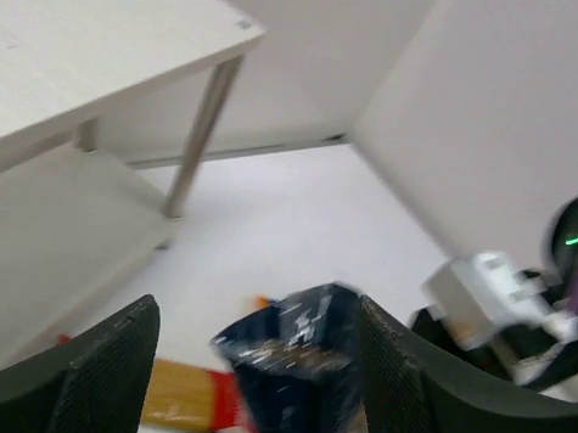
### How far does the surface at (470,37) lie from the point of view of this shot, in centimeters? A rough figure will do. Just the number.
92

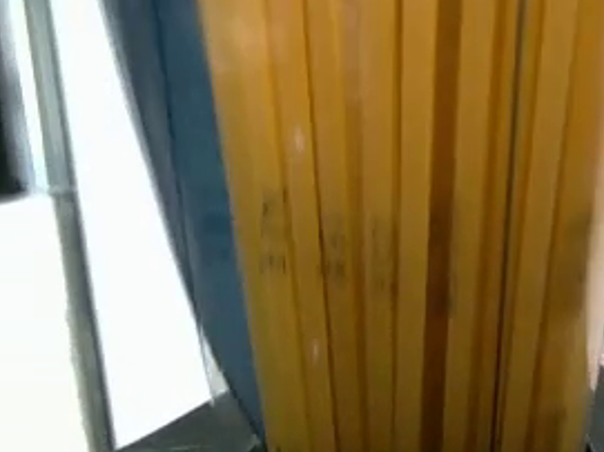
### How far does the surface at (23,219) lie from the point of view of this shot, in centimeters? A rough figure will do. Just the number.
44

